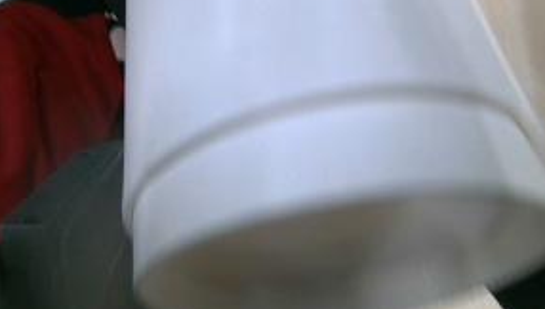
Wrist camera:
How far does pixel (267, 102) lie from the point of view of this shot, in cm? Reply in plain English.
Close to 5.1 cm.
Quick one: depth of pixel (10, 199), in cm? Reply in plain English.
It's about 21.9 cm away.
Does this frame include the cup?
yes
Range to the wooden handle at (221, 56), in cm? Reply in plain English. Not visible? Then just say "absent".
absent
